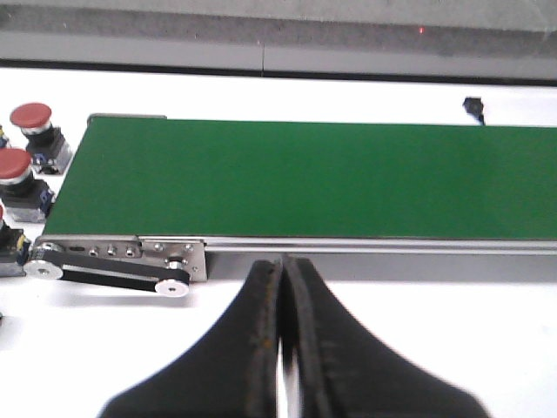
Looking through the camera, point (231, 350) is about 0.072 m away.
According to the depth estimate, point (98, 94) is 0.570 m from the camera.
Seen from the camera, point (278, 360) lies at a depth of 0.095 m.
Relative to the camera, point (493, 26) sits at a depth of 0.556 m.
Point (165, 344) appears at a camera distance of 0.359 m.
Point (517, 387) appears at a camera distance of 0.349 m.
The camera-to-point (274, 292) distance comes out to 0.100 m.
